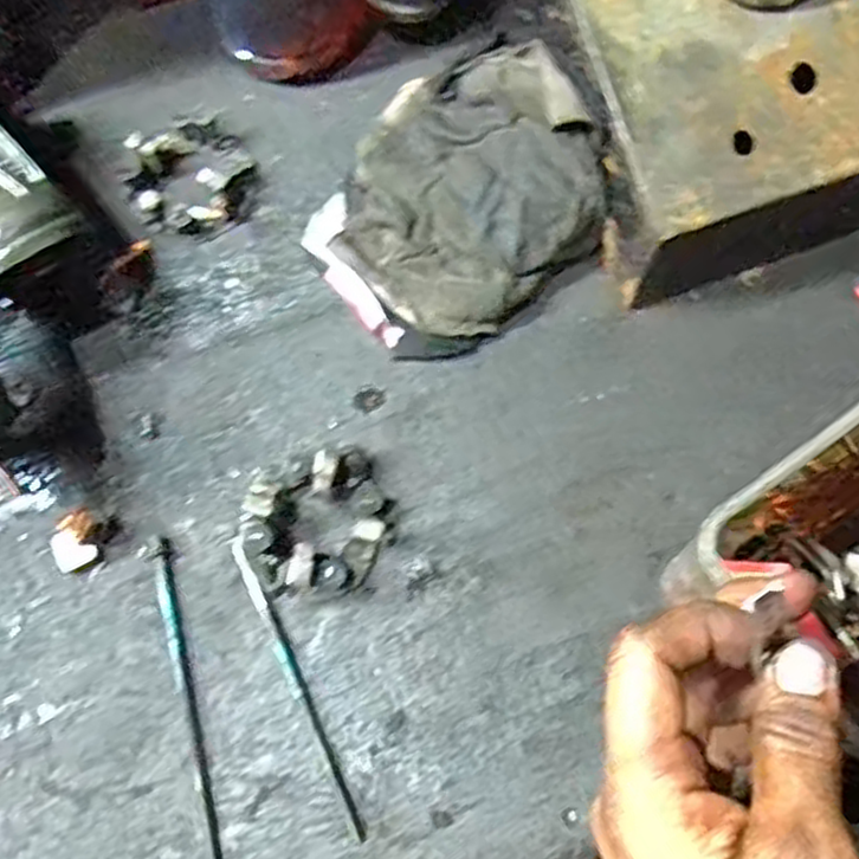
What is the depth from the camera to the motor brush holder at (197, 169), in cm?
45.9
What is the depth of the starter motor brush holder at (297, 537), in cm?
40.1
